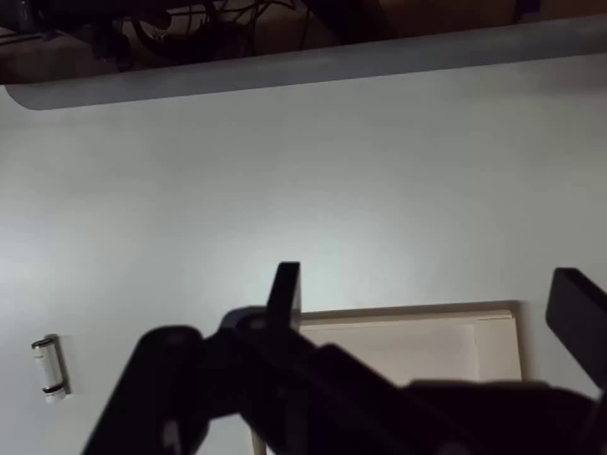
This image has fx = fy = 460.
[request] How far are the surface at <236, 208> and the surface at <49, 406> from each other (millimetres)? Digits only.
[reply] 383
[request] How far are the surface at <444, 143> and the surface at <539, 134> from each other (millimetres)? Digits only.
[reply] 83
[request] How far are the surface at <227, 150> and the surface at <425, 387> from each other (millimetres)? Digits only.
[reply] 439
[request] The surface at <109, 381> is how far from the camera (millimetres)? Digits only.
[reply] 596
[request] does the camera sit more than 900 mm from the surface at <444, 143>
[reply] no
